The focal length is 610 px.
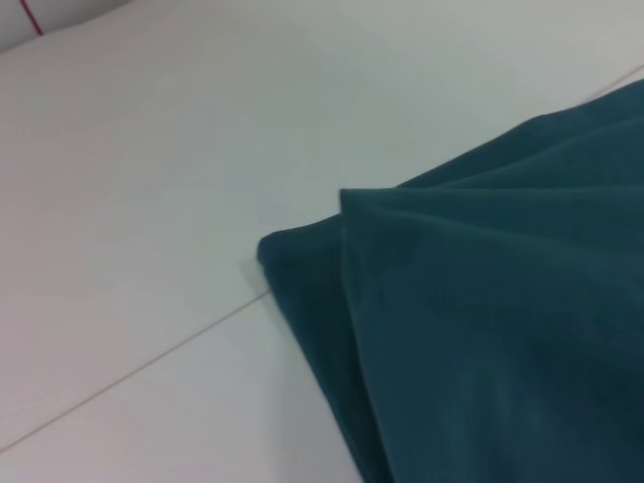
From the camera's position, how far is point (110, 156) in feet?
1.525

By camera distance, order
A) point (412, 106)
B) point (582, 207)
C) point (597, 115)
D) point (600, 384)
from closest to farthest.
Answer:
point (600, 384)
point (582, 207)
point (597, 115)
point (412, 106)

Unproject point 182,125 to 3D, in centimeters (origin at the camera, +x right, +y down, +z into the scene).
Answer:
(-10.3, -9.4, 47.5)

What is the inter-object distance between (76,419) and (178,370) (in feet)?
0.163

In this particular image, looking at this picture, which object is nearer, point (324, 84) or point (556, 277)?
point (556, 277)

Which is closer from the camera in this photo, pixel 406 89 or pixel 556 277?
pixel 556 277

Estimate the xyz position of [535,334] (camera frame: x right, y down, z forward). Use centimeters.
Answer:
(9.0, 3.6, 25.1)

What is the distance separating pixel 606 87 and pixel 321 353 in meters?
0.244

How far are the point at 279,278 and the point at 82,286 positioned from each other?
12.4 centimetres

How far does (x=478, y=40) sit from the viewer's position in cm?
45.4

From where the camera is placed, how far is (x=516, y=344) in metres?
0.251

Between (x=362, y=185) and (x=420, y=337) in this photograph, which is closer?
(x=420, y=337)

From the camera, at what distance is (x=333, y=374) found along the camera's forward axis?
10.34 inches

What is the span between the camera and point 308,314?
29.0cm

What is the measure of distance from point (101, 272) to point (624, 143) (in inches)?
11.74

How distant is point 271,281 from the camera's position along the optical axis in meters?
0.315

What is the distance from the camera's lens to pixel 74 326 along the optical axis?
33.2 centimetres

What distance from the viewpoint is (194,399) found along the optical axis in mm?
274

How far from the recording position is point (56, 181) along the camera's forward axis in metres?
0.458

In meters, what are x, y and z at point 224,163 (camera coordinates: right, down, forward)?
(-0.062, -0.056, 0.417)

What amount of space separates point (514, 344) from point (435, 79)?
0.235 meters

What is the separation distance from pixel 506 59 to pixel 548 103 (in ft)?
0.217

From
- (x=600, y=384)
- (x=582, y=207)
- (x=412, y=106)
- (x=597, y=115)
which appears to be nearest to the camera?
(x=600, y=384)
